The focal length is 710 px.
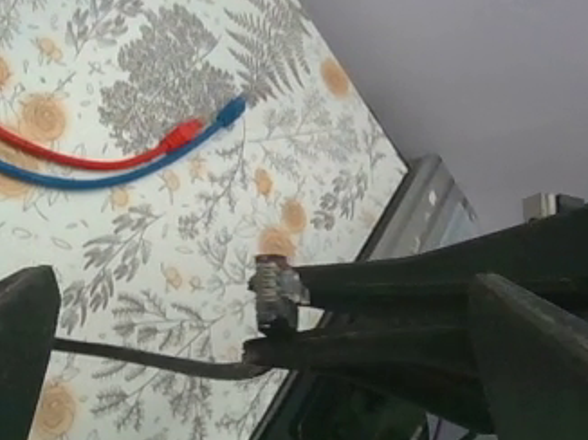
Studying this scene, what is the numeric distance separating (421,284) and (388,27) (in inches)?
22.76

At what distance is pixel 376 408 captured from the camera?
0.550 m

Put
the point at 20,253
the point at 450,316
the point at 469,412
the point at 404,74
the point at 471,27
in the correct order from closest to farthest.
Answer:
1. the point at 450,316
2. the point at 469,412
3. the point at 20,253
4. the point at 471,27
5. the point at 404,74

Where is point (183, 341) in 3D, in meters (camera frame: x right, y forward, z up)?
(-0.071, 0.450, -0.077)

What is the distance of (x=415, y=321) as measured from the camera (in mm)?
166

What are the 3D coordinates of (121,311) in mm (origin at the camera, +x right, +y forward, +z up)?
(-104, 422, -55)

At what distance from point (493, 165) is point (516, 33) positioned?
0.148 m

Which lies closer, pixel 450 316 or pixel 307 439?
pixel 450 316

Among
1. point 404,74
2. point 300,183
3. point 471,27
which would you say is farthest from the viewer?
point 404,74

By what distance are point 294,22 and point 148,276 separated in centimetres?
32.0

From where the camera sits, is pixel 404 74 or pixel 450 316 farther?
pixel 404 74

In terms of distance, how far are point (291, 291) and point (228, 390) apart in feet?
1.015

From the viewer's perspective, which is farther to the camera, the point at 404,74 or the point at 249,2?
the point at 404,74

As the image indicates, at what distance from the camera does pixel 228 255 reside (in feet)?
1.650

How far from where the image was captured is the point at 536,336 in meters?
0.115

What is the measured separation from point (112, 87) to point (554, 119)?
437 mm

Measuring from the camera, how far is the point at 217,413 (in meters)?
0.453

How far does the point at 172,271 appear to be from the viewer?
1.511ft

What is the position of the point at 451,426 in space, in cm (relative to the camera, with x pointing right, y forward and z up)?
(14.2, 64.6, -18.6)

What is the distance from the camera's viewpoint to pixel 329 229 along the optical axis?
60.1 cm

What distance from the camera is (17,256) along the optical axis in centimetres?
38.2

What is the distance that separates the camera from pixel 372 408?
1.801 feet

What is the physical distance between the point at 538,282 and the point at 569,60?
56.1cm
